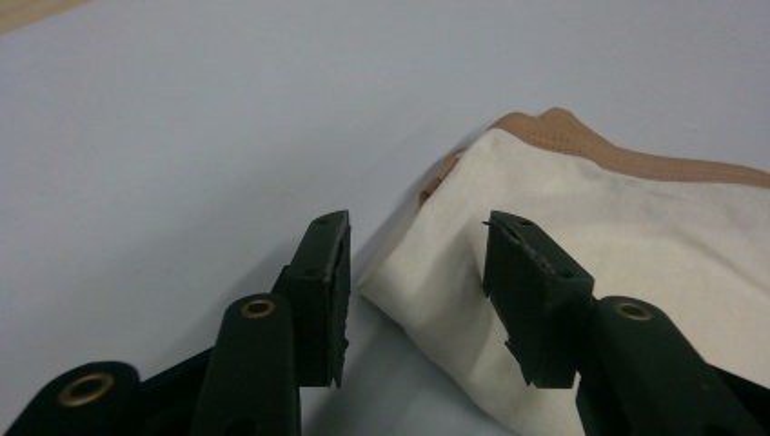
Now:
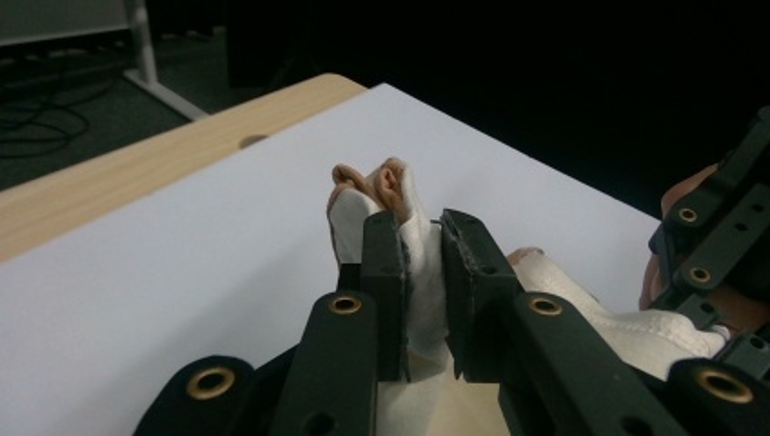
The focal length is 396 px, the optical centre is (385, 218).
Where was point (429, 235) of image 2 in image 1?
moved
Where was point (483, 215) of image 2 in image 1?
[712, 96]
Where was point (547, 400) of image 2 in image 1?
on the gripper
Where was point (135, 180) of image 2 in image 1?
out of view
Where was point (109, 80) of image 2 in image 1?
out of view
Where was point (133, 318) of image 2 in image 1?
out of view
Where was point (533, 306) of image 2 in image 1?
on the gripper
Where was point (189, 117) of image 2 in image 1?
out of view
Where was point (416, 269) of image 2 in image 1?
moved
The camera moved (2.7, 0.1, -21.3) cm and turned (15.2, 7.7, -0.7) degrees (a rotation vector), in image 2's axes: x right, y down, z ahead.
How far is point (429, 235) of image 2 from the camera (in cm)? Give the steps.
Same point in image 1: it moved, so can't triangulate
Depth by eye ≈ 9.8 cm
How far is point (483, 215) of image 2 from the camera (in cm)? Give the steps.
Same point in image 1: (712, 96)
Lens distortion: small
Corrected for the turn = (712, 96) rotated by (-15.2, -7.7, 0.7) degrees = (621, 214)
Shift in x = 621 − 483 = 138 px
Pixels from centre = 621 − 385 = 236 px
Depth = (focal length × move right − pixels from centre × move ahead) ÷ shift = (396 × 2.7 − 236 × (-21.3)) ÷ 138 = (1069.2 − (-5026.8)) ÷ 138 = 6096 ÷ 138 = 44.2 cm
